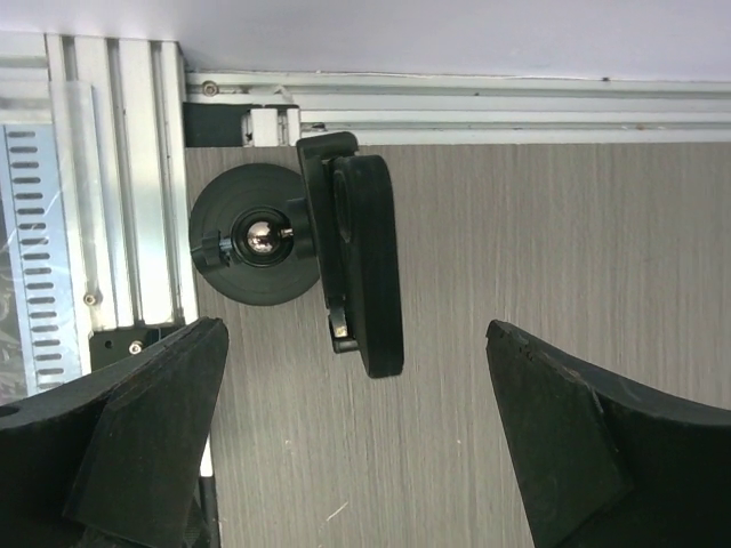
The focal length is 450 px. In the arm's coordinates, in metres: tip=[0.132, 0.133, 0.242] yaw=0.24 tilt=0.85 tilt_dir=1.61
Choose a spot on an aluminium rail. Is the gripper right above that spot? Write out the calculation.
Aluminium rail: pixel (114, 206)
Going straight down, the gripper lands at: (354, 330)
Gap right in the image ~ -0.139 m
Gap up in the image ~ 0.062 m
Image right, in the arm's axes = (cos(yaw), sin(yaw)) = (cos(0.24), sin(0.24)) = (0.971, 0.238)
Image up, in the arm's axes = (-sin(yaw), cos(yaw)) = (-0.238, 0.971)
Move = gap right * image right + gap up * image up = -0.139 * (0.971, 0.238) + 0.062 * (-0.238, 0.971) = (-0.150, 0.027) m
Target = tip + move = (0.132, 0.133) + (-0.150, 0.027) = (-0.018, 0.160) m
Distance to move = sqrt((-0.150)**2 + 0.027**2) = 0.152 m
Lined up (within 0.02 m)? 0.152 >= 0.02, so no
